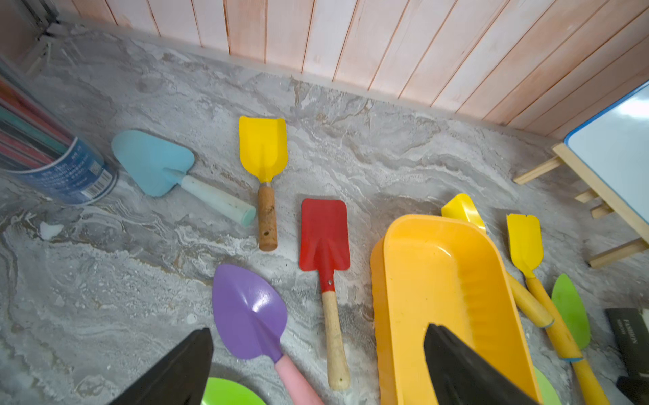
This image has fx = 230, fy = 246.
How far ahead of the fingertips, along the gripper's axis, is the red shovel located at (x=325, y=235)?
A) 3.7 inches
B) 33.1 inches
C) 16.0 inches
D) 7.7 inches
D
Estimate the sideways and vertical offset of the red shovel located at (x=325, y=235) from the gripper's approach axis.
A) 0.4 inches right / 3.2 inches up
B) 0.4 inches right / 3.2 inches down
B
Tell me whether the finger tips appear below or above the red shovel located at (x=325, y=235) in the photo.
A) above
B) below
B
